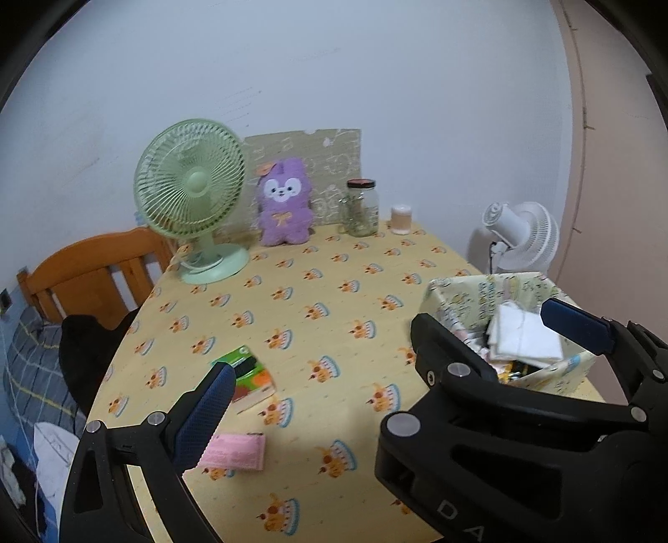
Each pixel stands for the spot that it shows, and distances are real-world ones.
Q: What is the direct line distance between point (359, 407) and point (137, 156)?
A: 0.799 m
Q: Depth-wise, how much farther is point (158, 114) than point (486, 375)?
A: 0.370 m
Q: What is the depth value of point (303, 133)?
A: 0.580 m
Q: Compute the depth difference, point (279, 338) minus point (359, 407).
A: 0.096 m
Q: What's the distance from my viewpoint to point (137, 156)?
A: 0.477 m
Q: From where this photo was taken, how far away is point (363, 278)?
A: 0.473 m
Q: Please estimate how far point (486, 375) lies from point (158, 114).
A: 0.816 m
